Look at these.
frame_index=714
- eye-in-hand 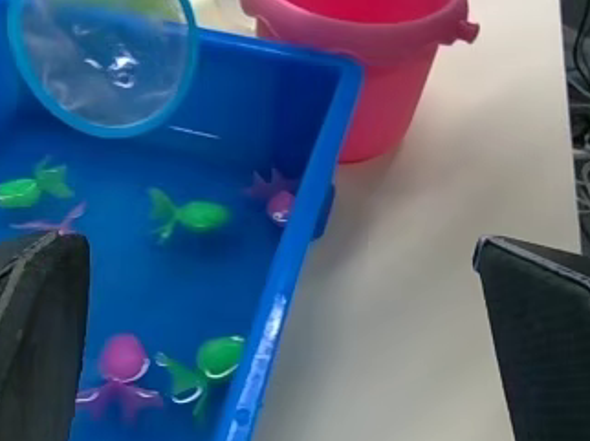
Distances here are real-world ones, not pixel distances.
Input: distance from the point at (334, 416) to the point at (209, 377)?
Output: Looks like 49 mm.
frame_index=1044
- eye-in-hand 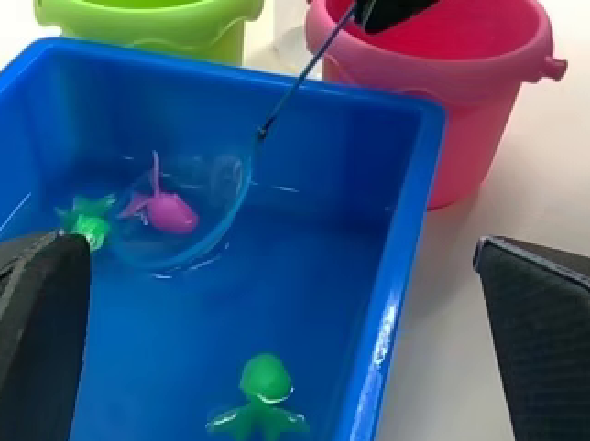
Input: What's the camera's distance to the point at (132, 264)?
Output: I'd estimate 321 mm.
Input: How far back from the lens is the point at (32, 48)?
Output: Maybe 336 mm.
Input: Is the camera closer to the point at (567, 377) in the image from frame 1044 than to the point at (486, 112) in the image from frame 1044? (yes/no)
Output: yes
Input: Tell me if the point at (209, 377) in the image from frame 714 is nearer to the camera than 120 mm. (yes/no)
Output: no
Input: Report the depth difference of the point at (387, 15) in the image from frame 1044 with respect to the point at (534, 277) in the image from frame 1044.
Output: Close to 217 mm.
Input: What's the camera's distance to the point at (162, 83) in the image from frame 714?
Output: It's about 317 mm away.
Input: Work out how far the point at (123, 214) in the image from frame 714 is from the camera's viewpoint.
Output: Its depth is about 320 mm.
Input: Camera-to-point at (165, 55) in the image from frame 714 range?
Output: Somewhere near 316 mm.
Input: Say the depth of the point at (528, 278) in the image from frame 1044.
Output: About 84 mm.
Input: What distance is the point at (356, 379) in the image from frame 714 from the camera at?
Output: About 285 mm from the camera.
